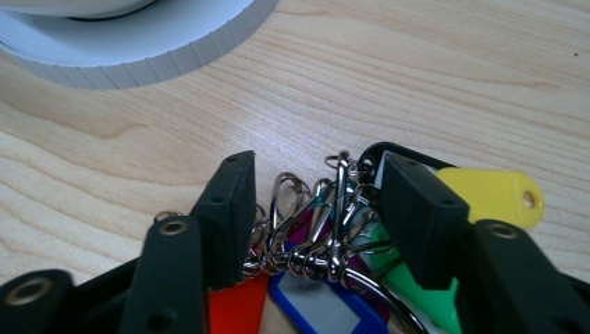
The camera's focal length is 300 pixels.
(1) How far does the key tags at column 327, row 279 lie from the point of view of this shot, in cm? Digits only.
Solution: 9.9
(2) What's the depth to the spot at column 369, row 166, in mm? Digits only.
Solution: 121
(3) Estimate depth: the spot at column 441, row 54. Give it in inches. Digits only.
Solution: 5.7
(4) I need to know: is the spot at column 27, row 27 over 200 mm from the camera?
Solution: nope
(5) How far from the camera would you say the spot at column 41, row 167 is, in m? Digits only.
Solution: 0.129
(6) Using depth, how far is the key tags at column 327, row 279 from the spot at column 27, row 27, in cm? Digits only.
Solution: 17.6
